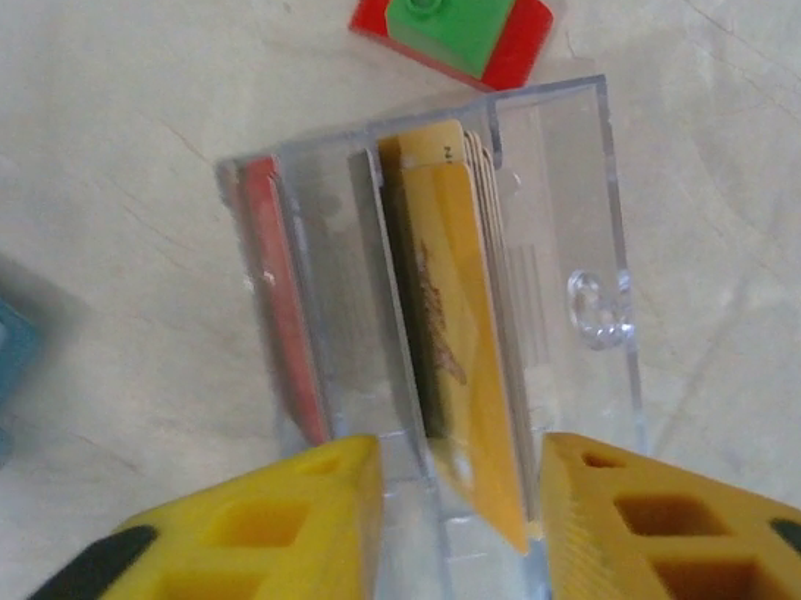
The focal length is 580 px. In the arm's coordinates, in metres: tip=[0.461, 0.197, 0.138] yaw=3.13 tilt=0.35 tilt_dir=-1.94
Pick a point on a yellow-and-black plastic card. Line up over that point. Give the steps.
Yellow-and-black plastic card: pixel (461, 292)
Where the gripper would land: (435, 375)
Error right in the picture ≈ 0.005 m
Error up in the picture ≈ 0.023 m
Picture right, in the arm's axes = (cos(yaw), sin(yaw)) = (cos(3.13), sin(3.13)) = (-1.000, 0.012)
Picture up, in the arm's axes = (-sin(yaw), cos(yaw)) = (-0.012, -1.000)
Move = error right * picture right + error up * picture up = 0.005 * (-1.000, 0.012) + 0.023 * (-0.012, -1.000) = (-0.005, -0.023) m
New position = tip + move = (0.461, 0.197) + (-0.005, -0.023) = (0.456, 0.174) m
Length of the move = sqrt((-0.005)^2 + (-0.023)^2) = 0.024 m
Already lined up (within 0.02 m)? 0.024 >= 0.02, so no
